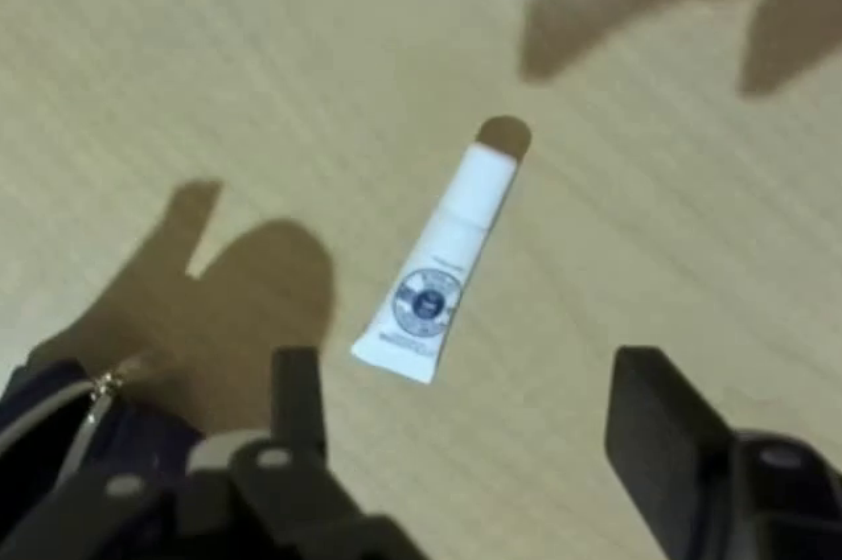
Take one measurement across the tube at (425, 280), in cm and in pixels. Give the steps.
Real size: about 7.0 cm
Opposite edges: (389, 370), (480, 144)
Size in pixels = sqrt((480 - 389)^2 + (370 - 144)^2) = 244 px
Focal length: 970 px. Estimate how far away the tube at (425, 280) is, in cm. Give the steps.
Distance = focal length * real size / size in pixels = 970 * 7.0 / 244 = 27.8 cm
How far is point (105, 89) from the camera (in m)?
0.28
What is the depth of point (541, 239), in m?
0.27
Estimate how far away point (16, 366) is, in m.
0.29
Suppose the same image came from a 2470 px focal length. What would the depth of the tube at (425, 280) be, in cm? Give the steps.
Distance = focal length * real size / size in pixels = 2470 * 7.0 / 244 = 70.9 cm
